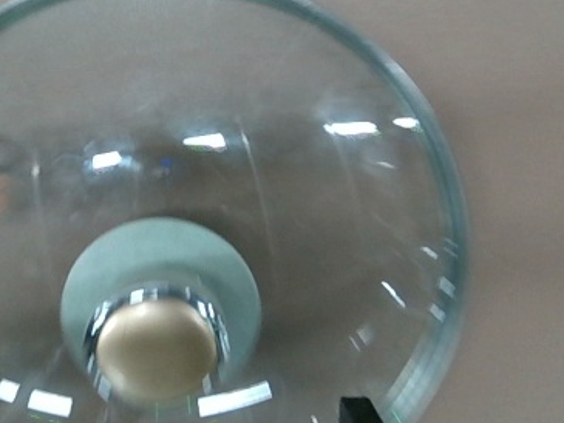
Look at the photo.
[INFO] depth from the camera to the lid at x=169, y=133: 0.219 metres
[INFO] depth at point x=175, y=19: 0.207 metres
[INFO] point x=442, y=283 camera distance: 0.254 metres
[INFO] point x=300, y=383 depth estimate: 0.258 metres
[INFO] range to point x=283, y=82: 0.220 metres
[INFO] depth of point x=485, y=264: 0.255 metres
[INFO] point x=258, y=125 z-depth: 0.224 metres
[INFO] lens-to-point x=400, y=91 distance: 0.229 metres
